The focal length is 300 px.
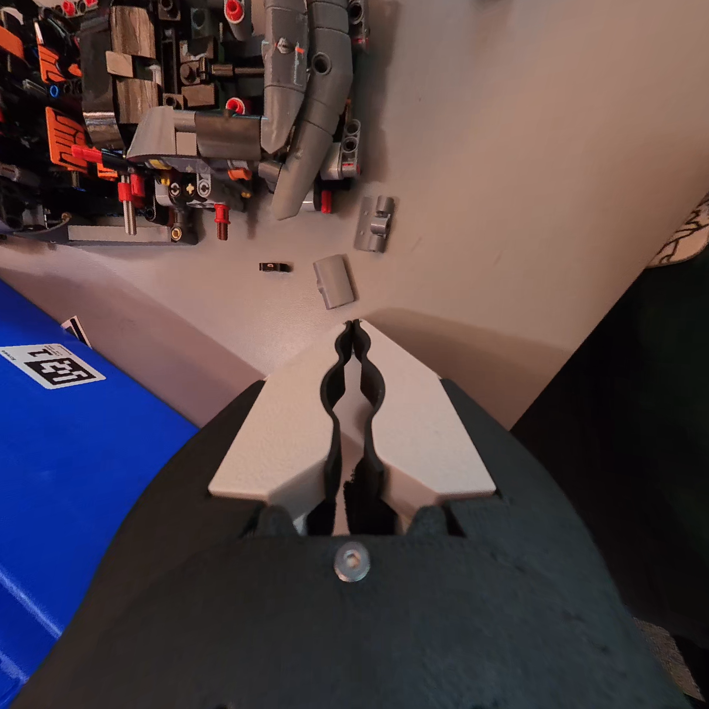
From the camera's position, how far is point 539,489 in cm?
6.4

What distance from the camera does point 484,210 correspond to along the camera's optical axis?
0.431 feet

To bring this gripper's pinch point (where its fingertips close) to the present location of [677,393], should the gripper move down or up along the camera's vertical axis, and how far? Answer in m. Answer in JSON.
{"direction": "down", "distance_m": 0.031}

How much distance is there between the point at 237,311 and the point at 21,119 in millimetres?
130

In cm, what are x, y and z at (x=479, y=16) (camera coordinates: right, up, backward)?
(5.1, 13.7, -12.1)

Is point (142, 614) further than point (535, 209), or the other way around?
point (535, 209)

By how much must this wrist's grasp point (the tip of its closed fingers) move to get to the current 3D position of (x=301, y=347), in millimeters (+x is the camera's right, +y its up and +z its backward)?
(-29, -12, -12)

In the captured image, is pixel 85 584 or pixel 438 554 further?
pixel 85 584

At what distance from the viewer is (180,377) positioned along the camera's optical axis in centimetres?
18.6

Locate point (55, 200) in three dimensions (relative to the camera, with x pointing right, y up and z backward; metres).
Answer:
(-0.173, 0.089, -0.172)

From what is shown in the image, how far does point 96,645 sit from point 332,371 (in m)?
0.07

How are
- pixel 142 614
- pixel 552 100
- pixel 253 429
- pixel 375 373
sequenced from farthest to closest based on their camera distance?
pixel 552 100
pixel 375 373
pixel 253 429
pixel 142 614

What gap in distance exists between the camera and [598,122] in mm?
117

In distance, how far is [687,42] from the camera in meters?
0.11

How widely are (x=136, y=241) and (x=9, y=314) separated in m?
0.10

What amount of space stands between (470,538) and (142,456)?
0.15 metres

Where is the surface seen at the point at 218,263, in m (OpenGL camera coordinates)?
(-0.077, 0.052, -0.168)

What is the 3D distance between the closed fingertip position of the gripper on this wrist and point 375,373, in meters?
0.06

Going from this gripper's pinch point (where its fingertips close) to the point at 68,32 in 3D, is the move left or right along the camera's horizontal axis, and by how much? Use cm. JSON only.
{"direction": "left", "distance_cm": 12.3}

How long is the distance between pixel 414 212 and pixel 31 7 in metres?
0.22

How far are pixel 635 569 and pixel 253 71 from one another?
1.031ft

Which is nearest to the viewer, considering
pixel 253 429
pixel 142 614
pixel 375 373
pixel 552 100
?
pixel 142 614

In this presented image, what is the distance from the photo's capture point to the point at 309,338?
0.16m

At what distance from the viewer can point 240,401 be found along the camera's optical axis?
0.09m

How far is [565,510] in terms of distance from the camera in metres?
0.06

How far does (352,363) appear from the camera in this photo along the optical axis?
15.7 cm

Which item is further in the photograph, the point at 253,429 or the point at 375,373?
the point at 375,373
